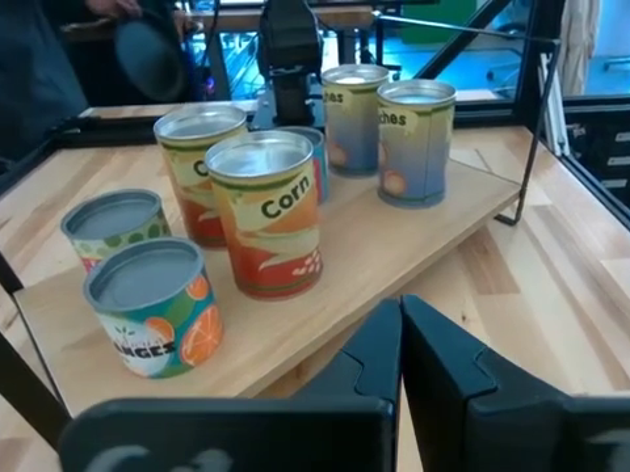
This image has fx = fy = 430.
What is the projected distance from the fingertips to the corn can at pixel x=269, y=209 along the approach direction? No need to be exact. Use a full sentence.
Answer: Counting only the direction the gripper points, the corn can at pixel x=269, y=209 is ahead of the jaw tips by 0.15 m.
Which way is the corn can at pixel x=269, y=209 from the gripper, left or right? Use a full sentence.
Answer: From the hand's current position, the corn can at pixel x=269, y=209 is to the left.
